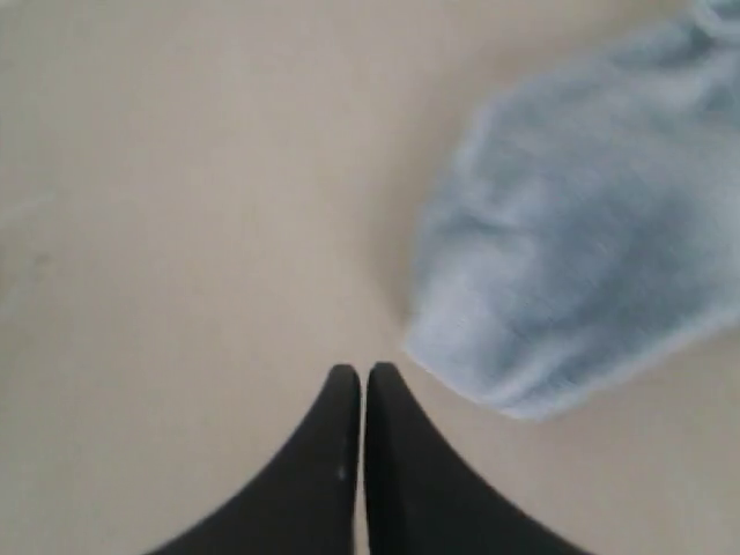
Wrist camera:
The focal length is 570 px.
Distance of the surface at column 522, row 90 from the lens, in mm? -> Approximately 445 mm.
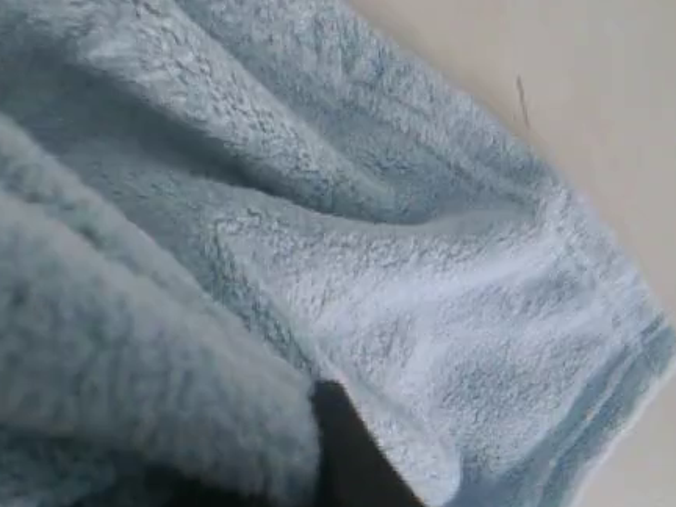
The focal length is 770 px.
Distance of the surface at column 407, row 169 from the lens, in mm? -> Approximately 232 mm.
